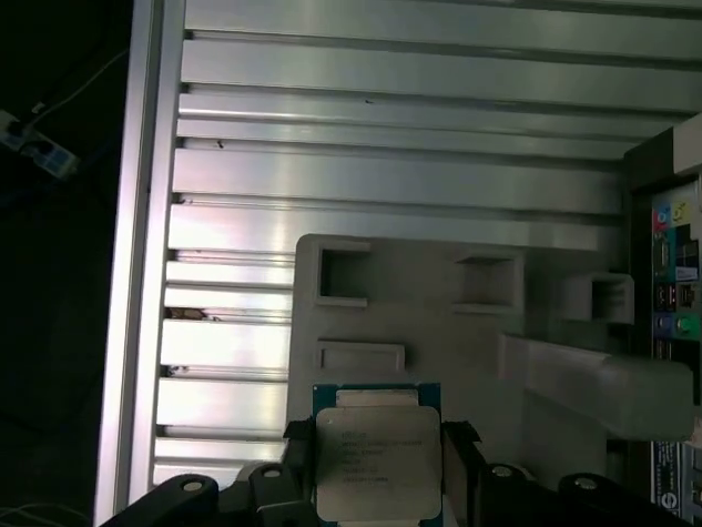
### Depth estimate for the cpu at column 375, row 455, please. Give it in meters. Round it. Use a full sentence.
Relative to the camera, the cpu at column 375, row 455 sits at a depth of 0.14 m.

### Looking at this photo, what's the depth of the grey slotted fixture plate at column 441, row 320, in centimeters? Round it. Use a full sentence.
The camera sees the grey slotted fixture plate at column 441, row 320 at a depth of 30 cm.

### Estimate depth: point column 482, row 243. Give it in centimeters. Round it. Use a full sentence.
The distance between the lens and point column 482, row 243 is 30 cm.

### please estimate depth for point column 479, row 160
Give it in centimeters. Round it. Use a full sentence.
The range from the camera to point column 479, row 160 is 31 cm.

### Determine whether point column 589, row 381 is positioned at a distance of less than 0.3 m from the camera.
yes

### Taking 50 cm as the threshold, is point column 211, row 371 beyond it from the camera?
no

